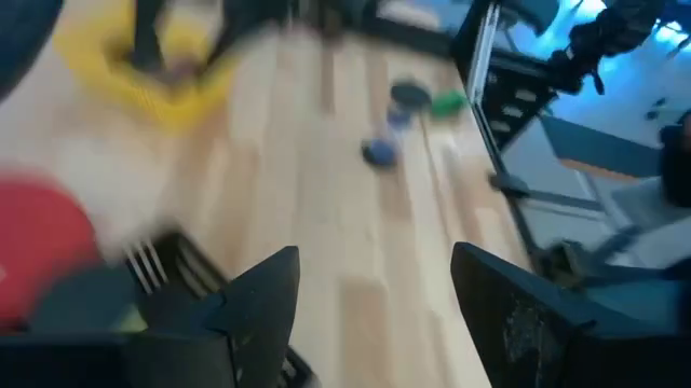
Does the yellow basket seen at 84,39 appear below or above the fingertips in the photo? above
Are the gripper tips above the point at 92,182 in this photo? nope
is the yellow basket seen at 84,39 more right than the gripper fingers nope
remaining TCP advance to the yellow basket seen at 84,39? around 30.7 centimetres
